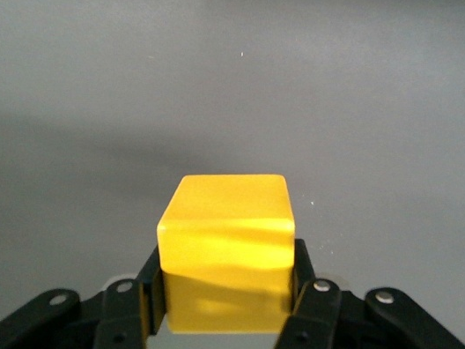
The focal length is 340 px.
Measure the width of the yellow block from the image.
around 5.1 centimeters
